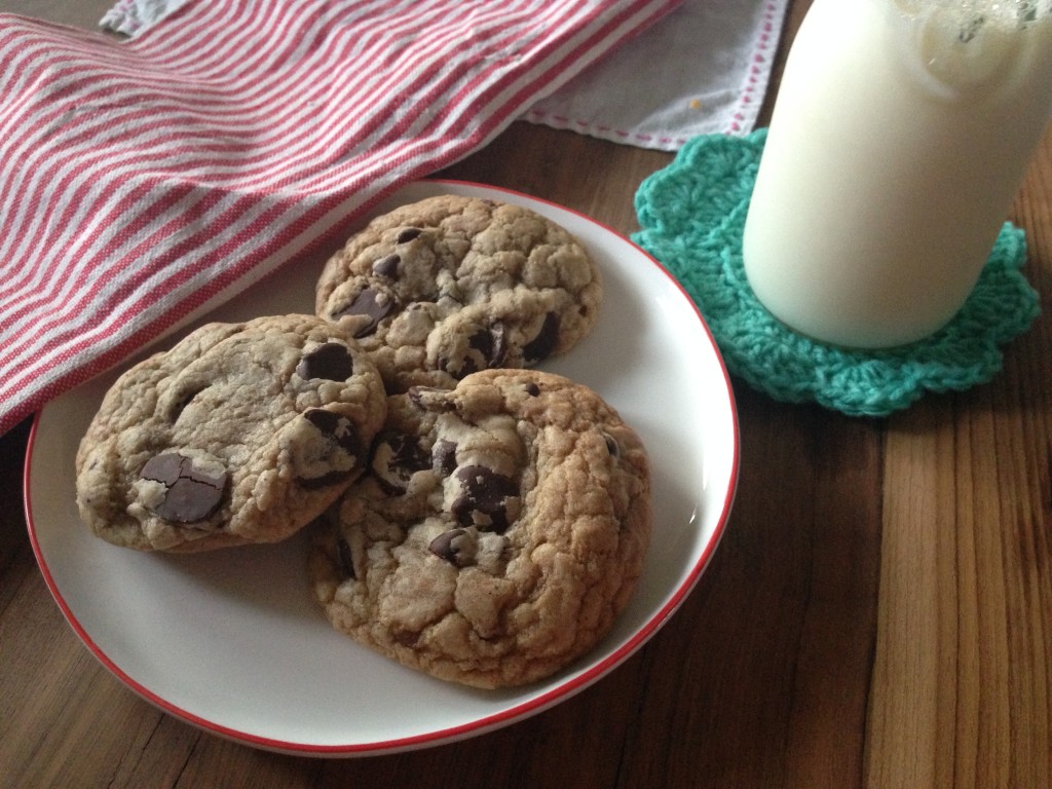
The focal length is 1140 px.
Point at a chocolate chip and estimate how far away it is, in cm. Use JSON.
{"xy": [184, 488], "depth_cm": 27.7}
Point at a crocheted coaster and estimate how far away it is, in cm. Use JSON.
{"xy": [781, 353], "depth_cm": 34.8}
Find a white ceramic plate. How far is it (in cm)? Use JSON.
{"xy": [262, 597], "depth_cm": 29.3}
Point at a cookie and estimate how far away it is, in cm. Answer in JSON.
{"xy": [488, 528], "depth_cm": 27.8}
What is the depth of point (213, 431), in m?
0.287
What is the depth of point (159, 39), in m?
0.449
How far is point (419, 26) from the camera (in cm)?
44.8
